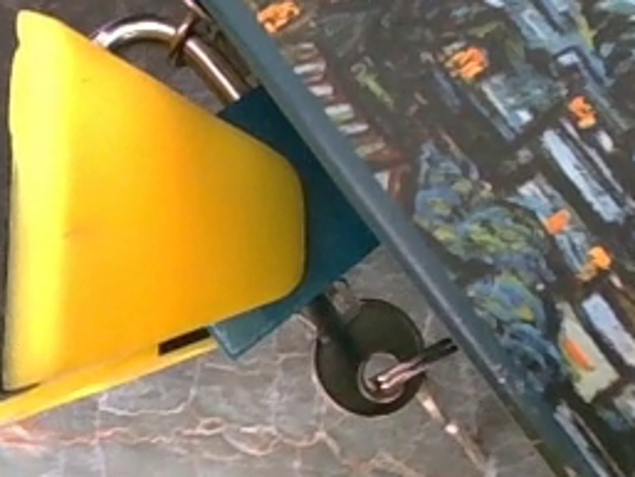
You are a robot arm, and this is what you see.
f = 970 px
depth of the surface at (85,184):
0.088 meters.
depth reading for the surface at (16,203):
0.085 meters.
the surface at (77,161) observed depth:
0.088 meters.
